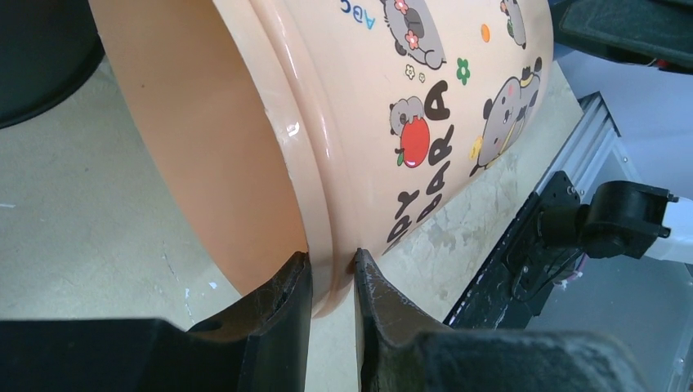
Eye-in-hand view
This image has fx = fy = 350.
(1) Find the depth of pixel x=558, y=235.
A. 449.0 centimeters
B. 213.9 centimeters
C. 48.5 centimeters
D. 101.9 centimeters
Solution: C
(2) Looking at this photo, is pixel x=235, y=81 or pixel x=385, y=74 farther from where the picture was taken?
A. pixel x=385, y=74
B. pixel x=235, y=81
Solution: B
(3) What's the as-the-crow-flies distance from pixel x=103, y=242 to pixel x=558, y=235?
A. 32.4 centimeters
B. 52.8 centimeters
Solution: B
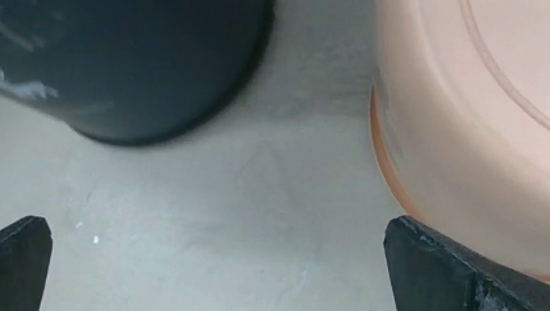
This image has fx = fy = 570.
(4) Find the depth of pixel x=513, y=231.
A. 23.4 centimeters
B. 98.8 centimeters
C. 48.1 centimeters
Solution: A
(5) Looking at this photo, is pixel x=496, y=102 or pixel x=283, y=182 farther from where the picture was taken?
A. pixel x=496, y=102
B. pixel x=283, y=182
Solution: B
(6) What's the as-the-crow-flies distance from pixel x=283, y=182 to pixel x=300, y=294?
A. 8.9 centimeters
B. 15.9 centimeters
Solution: A
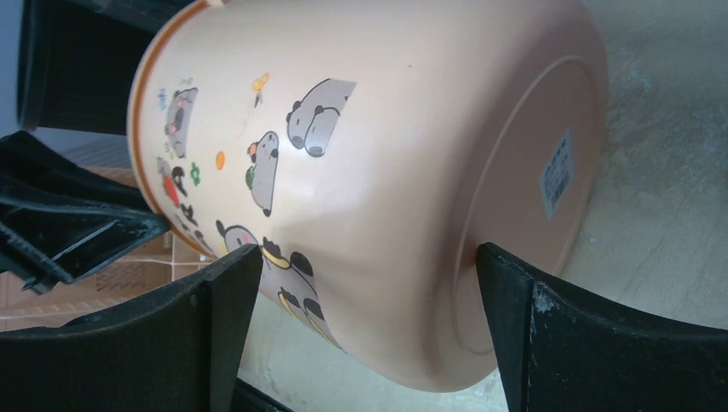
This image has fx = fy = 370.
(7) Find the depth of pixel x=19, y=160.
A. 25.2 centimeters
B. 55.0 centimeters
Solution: A
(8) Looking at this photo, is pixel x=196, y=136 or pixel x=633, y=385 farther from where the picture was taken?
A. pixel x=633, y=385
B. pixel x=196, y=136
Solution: B
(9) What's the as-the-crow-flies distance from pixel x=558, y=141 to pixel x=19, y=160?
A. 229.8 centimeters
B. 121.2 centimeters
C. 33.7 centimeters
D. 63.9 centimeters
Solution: C
